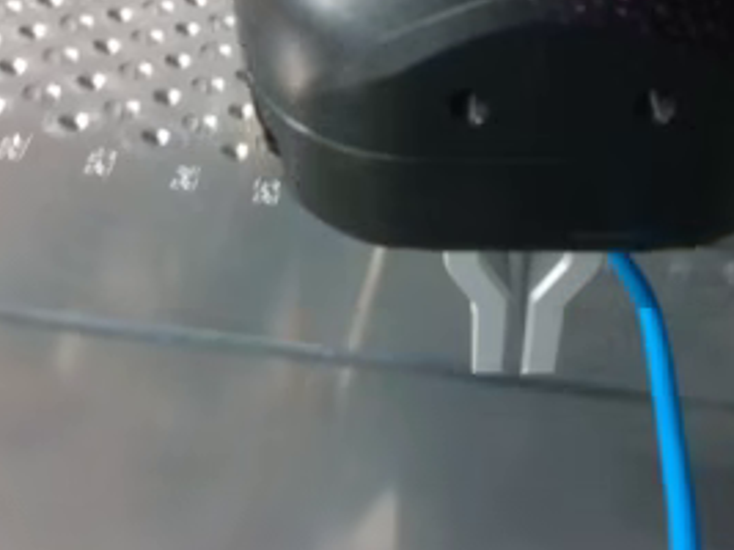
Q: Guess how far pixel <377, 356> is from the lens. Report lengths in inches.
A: That's 7.4 in.
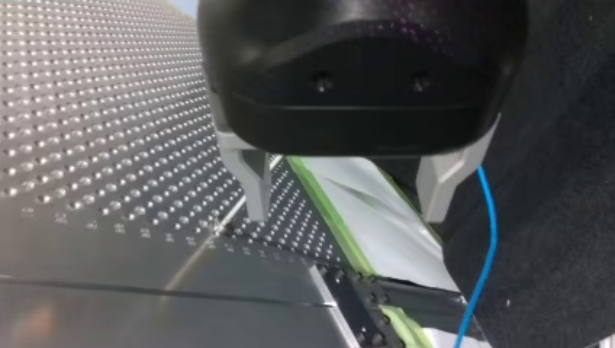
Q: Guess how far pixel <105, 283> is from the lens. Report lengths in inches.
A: That's 10.9 in.
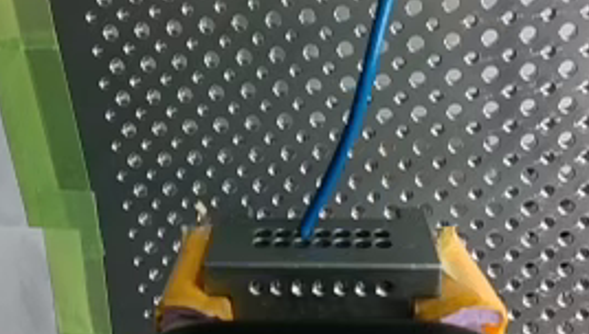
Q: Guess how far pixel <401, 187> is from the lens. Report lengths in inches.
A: That's 15.6 in.
